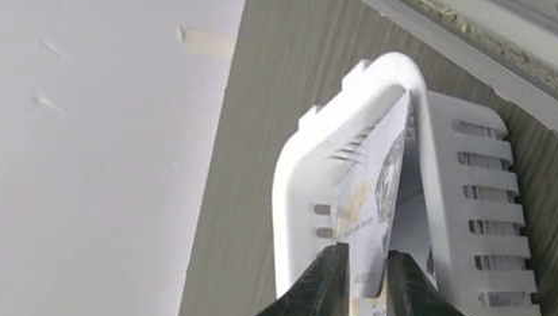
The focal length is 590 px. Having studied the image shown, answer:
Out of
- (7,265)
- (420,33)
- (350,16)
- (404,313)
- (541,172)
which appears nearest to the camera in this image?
(404,313)

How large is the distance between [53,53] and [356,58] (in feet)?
0.815

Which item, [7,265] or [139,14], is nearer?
[139,14]

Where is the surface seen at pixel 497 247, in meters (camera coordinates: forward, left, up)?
(0.149, -0.059, -0.024)

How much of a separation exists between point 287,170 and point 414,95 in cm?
8.7

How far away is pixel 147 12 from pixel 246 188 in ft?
0.475

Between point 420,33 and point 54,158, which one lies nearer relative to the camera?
point 420,33

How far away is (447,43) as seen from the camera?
0.722 ft

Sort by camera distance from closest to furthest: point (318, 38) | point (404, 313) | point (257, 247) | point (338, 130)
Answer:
point (404, 313) < point (338, 130) < point (318, 38) < point (257, 247)

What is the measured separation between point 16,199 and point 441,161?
0.410 meters

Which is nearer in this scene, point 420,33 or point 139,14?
point 420,33

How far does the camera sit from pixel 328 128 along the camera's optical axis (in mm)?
202

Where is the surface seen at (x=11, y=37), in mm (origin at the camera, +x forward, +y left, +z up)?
(420, 173, 79)

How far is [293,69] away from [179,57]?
0.146 meters

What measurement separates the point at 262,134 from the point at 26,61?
0.575ft

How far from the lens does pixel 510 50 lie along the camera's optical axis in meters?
0.214

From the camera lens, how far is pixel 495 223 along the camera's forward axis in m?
0.152

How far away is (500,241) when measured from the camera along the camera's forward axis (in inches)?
5.94

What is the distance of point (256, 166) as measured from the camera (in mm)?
383

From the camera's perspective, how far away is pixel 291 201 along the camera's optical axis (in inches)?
9.14

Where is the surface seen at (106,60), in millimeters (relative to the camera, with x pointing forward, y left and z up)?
(443, 120, 69)

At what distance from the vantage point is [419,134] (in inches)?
5.87

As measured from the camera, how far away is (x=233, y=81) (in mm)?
438
